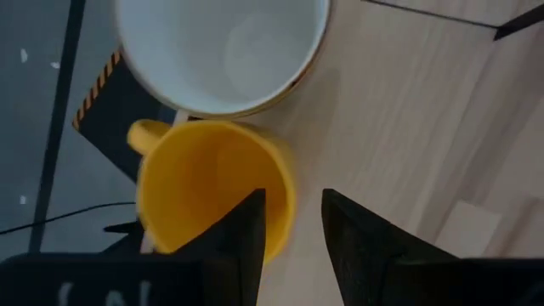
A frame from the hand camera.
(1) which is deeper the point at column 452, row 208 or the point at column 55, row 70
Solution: The point at column 55, row 70
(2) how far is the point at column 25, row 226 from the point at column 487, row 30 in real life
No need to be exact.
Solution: 181 cm
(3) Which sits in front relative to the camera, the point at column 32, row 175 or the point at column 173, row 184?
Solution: The point at column 173, row 184
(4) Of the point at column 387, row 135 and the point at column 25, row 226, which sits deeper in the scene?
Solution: The point at column 25, row 226
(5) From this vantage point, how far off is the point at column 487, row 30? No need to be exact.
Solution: 19 cm
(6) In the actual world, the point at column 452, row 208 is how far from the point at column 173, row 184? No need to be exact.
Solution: 25 cm
